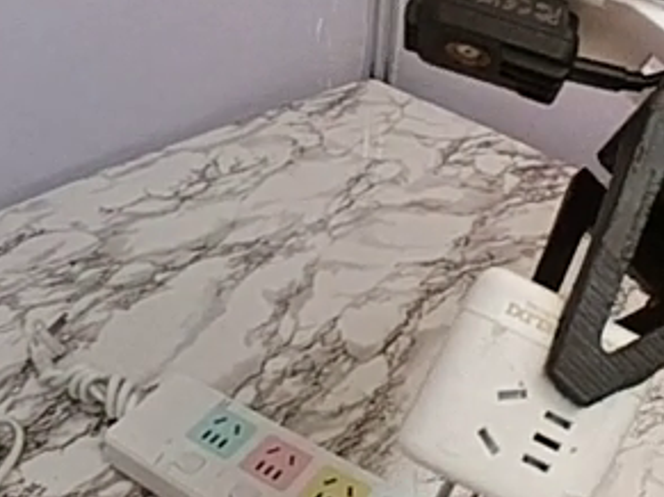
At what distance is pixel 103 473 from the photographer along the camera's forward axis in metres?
0.471

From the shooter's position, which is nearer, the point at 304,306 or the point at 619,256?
the point at 619,256

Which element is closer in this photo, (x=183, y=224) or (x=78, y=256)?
(x=78, y=256)

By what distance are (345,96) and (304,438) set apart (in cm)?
61.3

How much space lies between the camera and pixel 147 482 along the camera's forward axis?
0.453 meters

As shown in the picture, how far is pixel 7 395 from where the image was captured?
20.59 inches

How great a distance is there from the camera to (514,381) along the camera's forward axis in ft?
0.641

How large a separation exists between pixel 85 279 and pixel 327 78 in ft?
1.643

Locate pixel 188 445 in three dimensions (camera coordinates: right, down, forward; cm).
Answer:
(-8.8, 12.2, 46.0)

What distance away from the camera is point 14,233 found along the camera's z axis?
0.697 m

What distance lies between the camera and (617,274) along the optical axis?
7.40 inches

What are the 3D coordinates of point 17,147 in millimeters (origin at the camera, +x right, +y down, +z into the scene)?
(-315, -104, 727)

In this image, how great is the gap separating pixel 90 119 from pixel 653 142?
2.272ft

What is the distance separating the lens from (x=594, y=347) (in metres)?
0.188

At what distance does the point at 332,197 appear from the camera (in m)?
0.781

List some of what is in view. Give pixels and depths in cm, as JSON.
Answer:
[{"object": "cube", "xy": [521, 388], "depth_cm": 19.5}]

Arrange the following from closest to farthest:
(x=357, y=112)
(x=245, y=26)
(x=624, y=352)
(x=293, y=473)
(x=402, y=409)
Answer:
(x=624, y=352), (x=293, y=473), (x=402, y=409), (x=245, y=26), (x=357, y=112)

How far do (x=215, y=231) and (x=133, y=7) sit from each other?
0.257 meters
